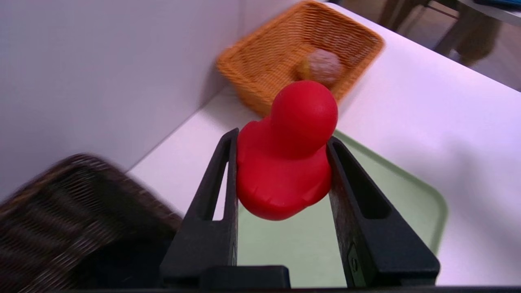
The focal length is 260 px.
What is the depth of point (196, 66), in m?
0.389
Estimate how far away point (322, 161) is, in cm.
8.0
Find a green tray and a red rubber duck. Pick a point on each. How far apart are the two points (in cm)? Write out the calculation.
Green tray: pixel (292, 242), depth ≈ 36.4 cm
Red rubber duck: pixel (283, 165), depth ≈ 7.7 cm
Difference across the image ≈ 13.2 cm
Depth difference = 36.4 - 7.7 = 28.7 cm
Distance = √(difference across the image² + depth difference²) = √(13.2² + 28.7²) = 31.6 cm
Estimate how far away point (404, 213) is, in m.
0.407
